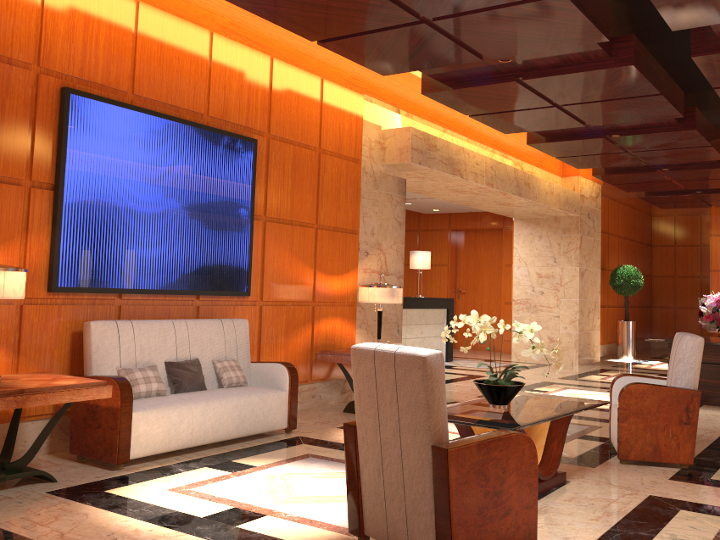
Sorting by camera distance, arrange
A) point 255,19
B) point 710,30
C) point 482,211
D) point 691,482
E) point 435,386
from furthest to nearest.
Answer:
1. point 482,211
2. point 255,19
3. point 710,30
4. point 691,482
5. point 435,386

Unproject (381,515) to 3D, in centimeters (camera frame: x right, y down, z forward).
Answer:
(10, 112, 350)

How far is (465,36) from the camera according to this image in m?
5.94

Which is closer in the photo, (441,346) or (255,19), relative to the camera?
(255,19)

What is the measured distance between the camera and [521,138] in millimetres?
12352

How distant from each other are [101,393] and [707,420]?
6.09 metres

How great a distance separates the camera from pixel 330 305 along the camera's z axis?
317 inches

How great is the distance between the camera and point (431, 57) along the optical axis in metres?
6.51

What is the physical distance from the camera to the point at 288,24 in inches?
230

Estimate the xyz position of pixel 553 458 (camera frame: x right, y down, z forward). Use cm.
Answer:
(126, 122, 492)

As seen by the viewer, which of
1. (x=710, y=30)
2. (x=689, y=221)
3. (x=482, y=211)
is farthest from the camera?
(x=689, y=221)

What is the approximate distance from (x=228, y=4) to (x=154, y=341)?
10.2ft

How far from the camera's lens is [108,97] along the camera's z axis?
5.67m

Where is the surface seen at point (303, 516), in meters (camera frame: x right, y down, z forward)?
(-0.30, 1.31, 4.07)

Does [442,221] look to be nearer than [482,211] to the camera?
No

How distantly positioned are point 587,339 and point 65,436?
10751 mm

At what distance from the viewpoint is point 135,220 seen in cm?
583

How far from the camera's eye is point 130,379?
5.38 m

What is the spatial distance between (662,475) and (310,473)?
8.00 feet

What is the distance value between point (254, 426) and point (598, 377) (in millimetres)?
7299

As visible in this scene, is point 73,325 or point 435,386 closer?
point 435,386

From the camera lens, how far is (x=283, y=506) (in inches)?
167

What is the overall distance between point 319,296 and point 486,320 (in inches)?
129
